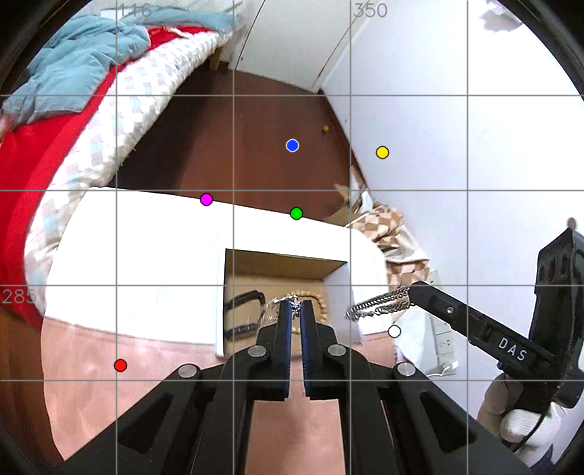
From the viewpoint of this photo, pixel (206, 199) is 858 mm away.
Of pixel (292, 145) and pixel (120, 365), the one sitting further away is pixel (292, 145).
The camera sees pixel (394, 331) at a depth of 719 mm.
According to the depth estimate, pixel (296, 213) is 1029 mm from the camera.
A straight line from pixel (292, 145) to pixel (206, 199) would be 694 mm long.
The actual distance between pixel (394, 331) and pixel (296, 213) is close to 660 mm.
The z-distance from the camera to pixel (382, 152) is 1133 mm.
